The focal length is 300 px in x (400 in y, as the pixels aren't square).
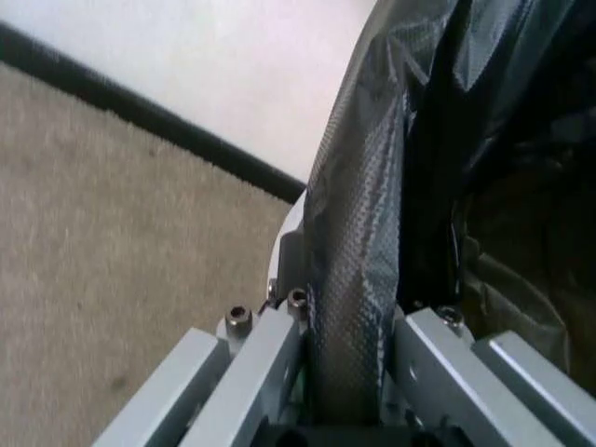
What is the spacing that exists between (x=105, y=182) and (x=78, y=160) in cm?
4.2

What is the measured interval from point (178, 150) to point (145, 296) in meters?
0.211

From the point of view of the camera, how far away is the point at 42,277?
0.366m

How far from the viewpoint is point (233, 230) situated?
0.544 m

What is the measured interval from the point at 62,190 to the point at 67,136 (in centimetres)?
7.2

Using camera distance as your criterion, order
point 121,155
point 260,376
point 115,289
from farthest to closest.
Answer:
point 121,155
point 115,289
point 260,376

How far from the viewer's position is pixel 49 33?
0.416 meters

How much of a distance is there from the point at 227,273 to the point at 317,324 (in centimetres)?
44.2

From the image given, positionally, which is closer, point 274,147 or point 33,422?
point 33,422

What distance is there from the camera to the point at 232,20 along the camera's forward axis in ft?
1.322

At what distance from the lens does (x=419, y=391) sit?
77mm

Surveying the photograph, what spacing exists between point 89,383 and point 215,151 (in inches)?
12.90

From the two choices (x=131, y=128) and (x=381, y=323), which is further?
(x=131, y=128)

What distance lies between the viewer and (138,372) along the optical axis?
1.261ft

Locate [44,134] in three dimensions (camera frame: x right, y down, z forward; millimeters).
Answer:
(-362, -98, 429)

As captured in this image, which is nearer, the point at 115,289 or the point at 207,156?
the point at 115,289

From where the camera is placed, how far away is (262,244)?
0.568 m

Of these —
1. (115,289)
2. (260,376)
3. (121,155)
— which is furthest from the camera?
(121,155)

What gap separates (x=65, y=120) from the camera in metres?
0.452

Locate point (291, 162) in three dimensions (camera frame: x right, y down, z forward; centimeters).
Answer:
(-0.7, -9.0, 57.7)

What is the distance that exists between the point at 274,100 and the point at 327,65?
0.310 ft

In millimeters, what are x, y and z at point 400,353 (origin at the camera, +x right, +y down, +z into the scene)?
(29, 27, 83)

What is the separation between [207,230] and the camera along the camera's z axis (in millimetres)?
515
